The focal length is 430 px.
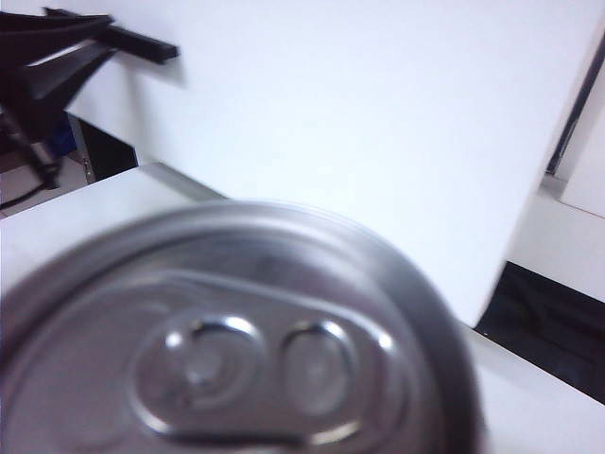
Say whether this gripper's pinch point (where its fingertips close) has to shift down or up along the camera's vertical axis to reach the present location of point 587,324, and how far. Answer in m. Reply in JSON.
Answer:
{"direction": "down", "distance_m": 0.047}

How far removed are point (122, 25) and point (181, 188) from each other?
24.1cm

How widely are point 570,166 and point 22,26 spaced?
0.386 metres

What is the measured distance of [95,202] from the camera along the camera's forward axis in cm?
50.5

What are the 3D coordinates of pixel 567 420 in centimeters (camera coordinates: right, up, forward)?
(19.0, -14.3, 31.5)

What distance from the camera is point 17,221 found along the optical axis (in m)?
0.470

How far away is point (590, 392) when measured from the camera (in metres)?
0.394

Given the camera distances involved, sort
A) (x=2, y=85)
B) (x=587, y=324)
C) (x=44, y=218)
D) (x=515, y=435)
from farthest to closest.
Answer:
(x=44, y=218) > (x=587, y=324) > (x=515, y=435) > (x=2, y=85)

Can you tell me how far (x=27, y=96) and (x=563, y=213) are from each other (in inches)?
15.24

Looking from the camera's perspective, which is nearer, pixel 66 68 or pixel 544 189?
pixel 66 68

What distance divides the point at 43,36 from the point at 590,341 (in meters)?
0.474

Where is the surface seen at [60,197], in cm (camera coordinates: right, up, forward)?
(-29.2, 3.4, 51.1)

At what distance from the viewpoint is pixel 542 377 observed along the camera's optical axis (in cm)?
34.3

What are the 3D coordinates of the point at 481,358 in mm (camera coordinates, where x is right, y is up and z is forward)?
(143, -109, 355)

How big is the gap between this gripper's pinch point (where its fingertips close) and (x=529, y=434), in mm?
289

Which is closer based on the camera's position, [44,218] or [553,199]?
[553,199]

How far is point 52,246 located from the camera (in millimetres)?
442

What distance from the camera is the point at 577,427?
1.017ft

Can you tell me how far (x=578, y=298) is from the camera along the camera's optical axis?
1.185 ft

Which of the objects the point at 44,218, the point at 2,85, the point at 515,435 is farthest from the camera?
the point at 44,218

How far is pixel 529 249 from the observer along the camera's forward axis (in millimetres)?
367

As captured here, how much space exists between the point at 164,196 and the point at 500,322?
398mm

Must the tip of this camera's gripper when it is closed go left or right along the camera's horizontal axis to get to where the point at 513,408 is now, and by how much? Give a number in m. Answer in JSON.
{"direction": "right", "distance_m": 0.162}

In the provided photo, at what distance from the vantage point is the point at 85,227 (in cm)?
46.9

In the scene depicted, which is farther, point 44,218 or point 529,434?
point 44,218

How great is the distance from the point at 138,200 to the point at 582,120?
44.9cm

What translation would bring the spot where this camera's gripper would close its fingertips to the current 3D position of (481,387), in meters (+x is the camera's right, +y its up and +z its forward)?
(0.143, -0.088, 0.238)
